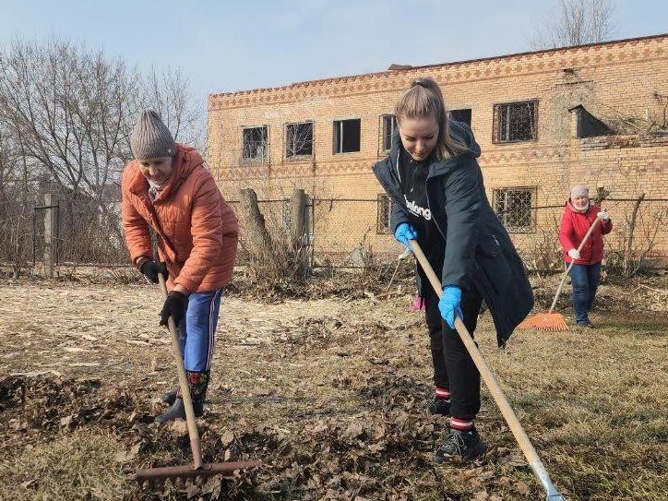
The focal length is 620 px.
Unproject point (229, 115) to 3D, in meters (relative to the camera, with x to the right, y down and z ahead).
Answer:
(-4.19, -5.37, 24.79)

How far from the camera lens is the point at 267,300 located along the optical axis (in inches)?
403

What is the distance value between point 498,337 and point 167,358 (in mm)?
3376

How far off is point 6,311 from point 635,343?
7.61m

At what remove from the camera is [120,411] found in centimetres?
359

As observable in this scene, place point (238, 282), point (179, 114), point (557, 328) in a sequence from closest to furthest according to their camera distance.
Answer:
point (557, 328) → point (238, 282) → point (179, 114)

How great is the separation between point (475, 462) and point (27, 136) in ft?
91.7

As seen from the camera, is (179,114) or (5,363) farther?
(179,114)

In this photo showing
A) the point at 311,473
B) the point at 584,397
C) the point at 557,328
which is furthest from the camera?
the point at 557,328

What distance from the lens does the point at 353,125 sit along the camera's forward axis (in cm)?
2316

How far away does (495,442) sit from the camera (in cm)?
330

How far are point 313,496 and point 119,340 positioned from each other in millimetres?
4192

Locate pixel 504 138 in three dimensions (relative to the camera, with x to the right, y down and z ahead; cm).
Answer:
(554, -363, 2064)

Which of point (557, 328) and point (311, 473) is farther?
point (557, 328)

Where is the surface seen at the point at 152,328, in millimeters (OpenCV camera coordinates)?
(-2097, 907, 7026)

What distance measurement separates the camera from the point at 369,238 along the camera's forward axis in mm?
19845

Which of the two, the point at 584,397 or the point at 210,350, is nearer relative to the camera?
the point at 210,350

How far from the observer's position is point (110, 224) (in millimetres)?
14338

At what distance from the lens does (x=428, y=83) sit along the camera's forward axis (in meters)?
2.94

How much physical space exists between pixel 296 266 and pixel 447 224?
8.19 m

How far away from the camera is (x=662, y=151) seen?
57.0ft

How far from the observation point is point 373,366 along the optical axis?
207 inches

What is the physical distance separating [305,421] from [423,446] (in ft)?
2.54
